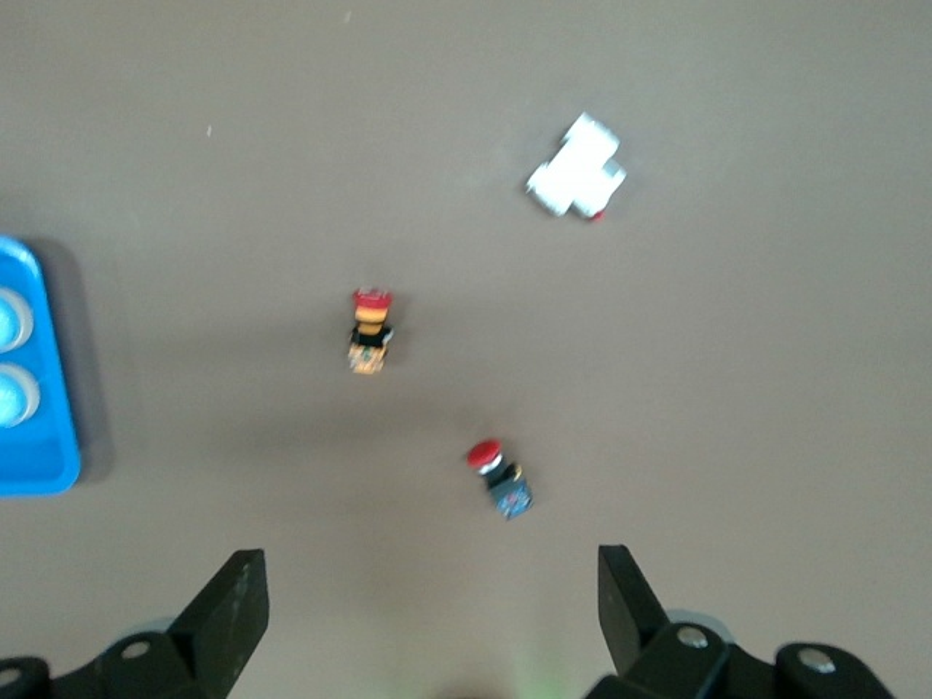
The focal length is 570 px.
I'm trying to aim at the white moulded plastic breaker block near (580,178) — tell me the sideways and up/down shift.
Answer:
right by 11.4 centimetres and up by 17.4 centimetres
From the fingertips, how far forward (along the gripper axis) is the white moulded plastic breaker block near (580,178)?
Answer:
about 36.2 centimetres
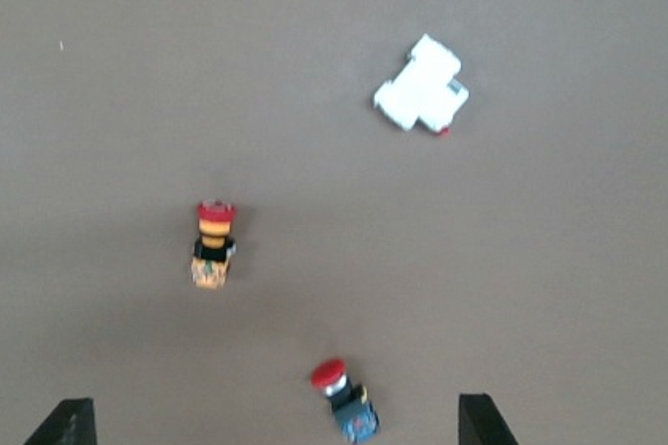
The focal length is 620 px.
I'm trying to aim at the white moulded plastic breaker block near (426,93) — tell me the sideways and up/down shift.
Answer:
right by 11.3 centimetres and up by 9.4 centimetres
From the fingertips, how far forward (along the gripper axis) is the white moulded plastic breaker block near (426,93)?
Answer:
about 41.0 centimetres
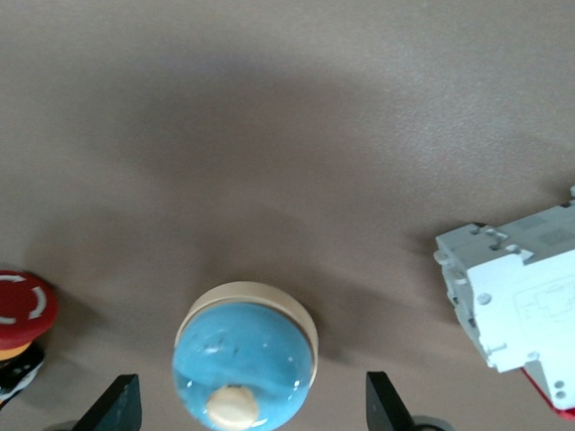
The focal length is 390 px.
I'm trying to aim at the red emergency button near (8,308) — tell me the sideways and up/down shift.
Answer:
left by 10.1 centimetres and up by 3.2 centimetres
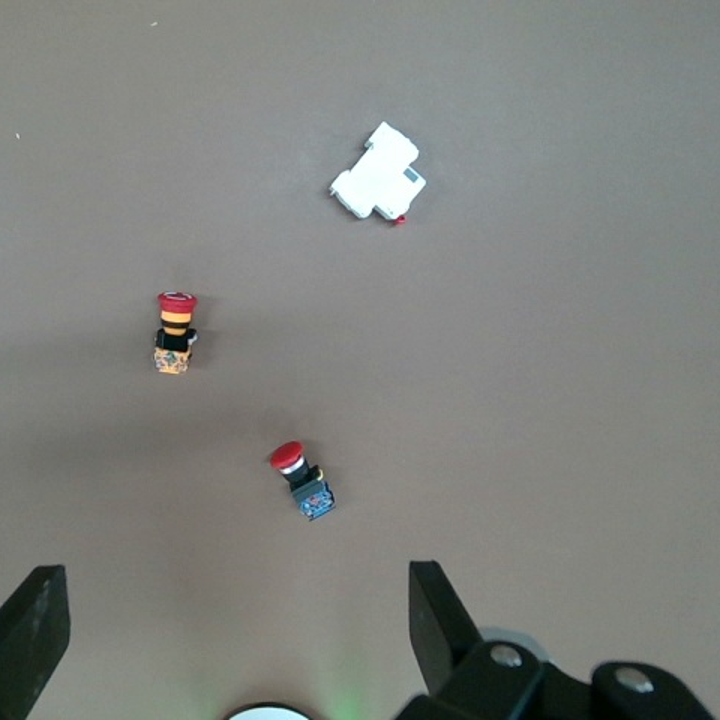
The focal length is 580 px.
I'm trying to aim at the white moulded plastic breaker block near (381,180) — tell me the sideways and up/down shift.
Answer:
right by 11.0 centimetres and up by 18.1 centimetres
